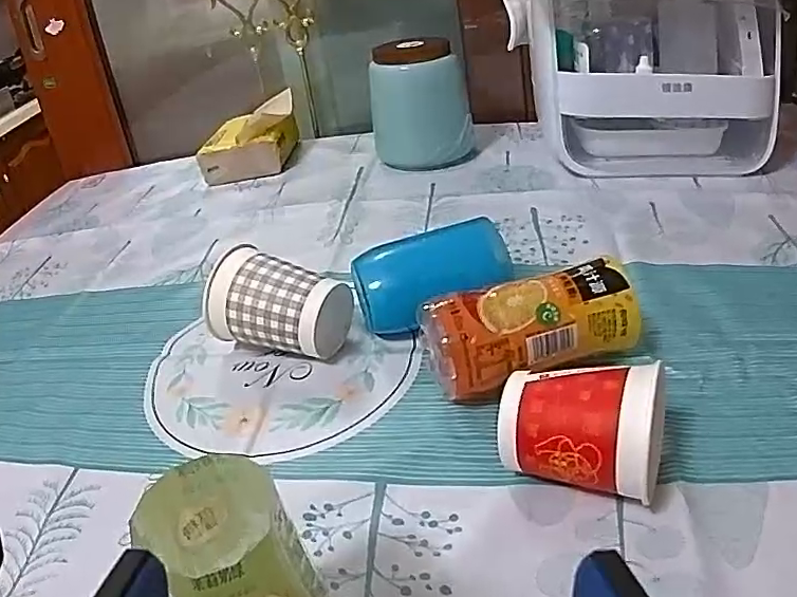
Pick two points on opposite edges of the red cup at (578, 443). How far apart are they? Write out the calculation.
True span: about 6.0 cm
Opposite edges: (574, 489), (587, 367)
Span in pixels = sqrt((587 - 574)^2 + (489 - 367)^2) = 123 px
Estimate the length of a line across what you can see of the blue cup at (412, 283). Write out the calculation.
True span: about 10.5 cm
Opposite edges: (358, 302), (508, 252)
Span in pixels = sqrt((508 - 358)^2 + (302 - 252)^2) = 158 px
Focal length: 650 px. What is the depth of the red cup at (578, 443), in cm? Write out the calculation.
Depth = focal length * true span / span in pixels = 650 * 6.0 / 123 = 31.7 cm
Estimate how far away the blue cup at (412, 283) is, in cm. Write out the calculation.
Depth = focal length * true span / span in pixels = 650 * 10.5 / 158 = 43.2 cm
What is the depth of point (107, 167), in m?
0.94
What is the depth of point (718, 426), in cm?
33.8
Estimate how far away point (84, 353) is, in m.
0.51
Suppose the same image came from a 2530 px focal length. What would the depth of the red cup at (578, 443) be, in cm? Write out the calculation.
Depth = focal length * true span / span in pixels = 2530 * 6.0 / 123 = 123.4 cm
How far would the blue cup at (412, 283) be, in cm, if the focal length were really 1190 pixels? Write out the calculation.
Depth = focal length * true span / span in pixels = 1190 * 10.5 / 158 = 79.1 cm
